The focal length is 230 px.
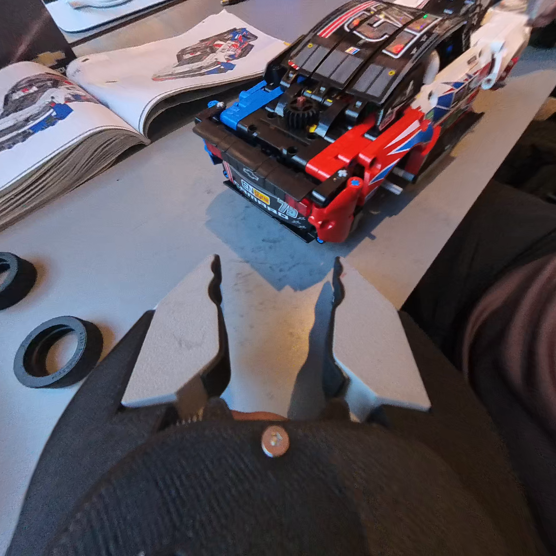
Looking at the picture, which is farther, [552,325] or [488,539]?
[552,325]

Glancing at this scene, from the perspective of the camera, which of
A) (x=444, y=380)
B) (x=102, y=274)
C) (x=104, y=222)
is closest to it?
(x=444, y=380)

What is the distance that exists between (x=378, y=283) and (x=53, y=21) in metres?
0.476

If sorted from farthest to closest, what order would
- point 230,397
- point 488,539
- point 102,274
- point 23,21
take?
1. point 23,21
2. point 102,274
3. point 230,397
4. point 488,539

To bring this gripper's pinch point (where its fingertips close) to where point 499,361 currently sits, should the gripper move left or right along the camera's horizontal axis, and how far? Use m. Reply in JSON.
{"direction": "right", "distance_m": 0.172}

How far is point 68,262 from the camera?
0.607ft

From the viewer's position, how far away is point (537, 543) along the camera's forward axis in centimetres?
14.3

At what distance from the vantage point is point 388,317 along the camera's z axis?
0.087 m

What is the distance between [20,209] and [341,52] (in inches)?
11.07

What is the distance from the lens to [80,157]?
0.212 meters

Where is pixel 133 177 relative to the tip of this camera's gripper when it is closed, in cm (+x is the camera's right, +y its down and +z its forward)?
(-13.9, -8.2, 7.3)

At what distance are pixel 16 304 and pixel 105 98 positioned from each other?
234 mm

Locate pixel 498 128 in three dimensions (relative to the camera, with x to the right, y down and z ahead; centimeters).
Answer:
(22.3, -15.1, 23.6)

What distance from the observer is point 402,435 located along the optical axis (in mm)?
54

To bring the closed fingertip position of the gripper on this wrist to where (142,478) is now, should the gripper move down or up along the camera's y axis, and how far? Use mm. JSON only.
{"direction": "down", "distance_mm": 53}

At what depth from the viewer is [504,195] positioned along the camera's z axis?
0.311 metres

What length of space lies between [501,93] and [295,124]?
29.7 centimetres

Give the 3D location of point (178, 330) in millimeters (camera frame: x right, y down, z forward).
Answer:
(-35, 18, 81)

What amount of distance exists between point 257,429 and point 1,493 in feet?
0.578

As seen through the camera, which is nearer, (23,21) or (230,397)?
(230,397)

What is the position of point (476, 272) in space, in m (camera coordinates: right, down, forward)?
(0.226, -0.006, 0.265)

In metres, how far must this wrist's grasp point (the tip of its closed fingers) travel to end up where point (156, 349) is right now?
0.095

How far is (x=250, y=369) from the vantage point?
0.146 metres

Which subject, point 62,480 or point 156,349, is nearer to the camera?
point 62,480

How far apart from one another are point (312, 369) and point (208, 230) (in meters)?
0.134

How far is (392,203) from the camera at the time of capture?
199mm

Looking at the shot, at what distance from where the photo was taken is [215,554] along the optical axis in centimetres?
3.7
